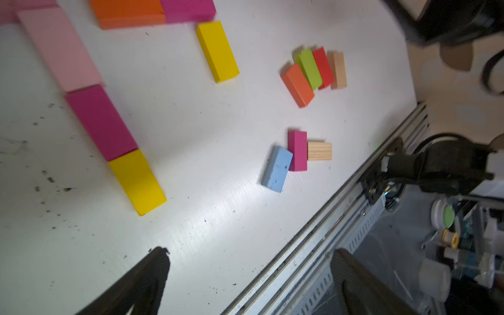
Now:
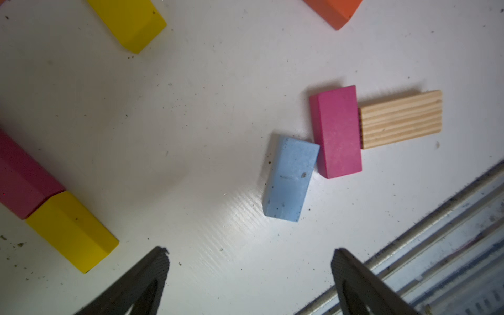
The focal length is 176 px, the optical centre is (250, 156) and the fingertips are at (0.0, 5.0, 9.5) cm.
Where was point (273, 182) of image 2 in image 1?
[273, 168]
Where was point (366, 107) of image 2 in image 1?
[309, 142]
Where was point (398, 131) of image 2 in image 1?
[318, 155]
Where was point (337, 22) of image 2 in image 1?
[301, 105]
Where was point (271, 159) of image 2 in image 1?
[269, 158]
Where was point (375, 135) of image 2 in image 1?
[312, 155]
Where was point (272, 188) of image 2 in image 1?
[272, 171]
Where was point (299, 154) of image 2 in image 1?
[285, 156]
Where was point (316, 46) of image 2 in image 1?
[292, 111]
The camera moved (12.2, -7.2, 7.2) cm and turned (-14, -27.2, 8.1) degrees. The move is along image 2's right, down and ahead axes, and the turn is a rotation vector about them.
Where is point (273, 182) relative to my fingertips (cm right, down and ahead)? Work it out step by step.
Same point in image 1: (273, 168)
Lens distortion: small
Without the rotation = (273, 168) rotated by (14, 27.2, -8.1) degrees = (372, 111)
Parallax in x = 372 - 273 = 99 px
Pixels from centre = 372 - 250 = 122 px
Depth = (focal length · move right - pixels from centre · move ahead) / parallax = (176 · 12.2 - 122 · 7.2) / 99 = (2147.2 - 878.4) / 99 = 1268.8 / 99 = 12.8 cm
Right of the camera ≈ 1.7 cm
Down from the camera ≈ 1.7 cm
From the fingertips = (right, down, depth) - fingertips = (1.7, 1.7, 12.8) - (0.0, 5.0, 9.5) = (1.7, -3.3, 3.3) cm
Would the fingertips close on that exact spot? no
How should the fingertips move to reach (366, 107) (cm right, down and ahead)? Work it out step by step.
Same point in image 1: (309, 142)
Lens distortion: small
Without the rotation = (309, 142) rotated by (14, 27.2, -8.1) degrees = (433, 62)
Parallax in x = 433 - 366 = 67 px
Pixels from centre = 433 - 250 = 183 px
Depth = (focal length · move right - pixels from centre · move ahead) / parallax = (176 · 12.2 - 183 · 7.2) / 67 = (2147.2 - 1317.6) / 67 = 829.6 / 67 = 12.4 cm
Right of the camera ≈ 8.1 cm
Down from the camera ≈ -3.3 cm
From the fingertips = (right, down, depth) - fingertips = (8.1, -3.3, 12.4) - (0.0, 5.0, 9.5) = (8.1, -8.3, 2.9) cm
Would the fingertips close on that exact spot? no
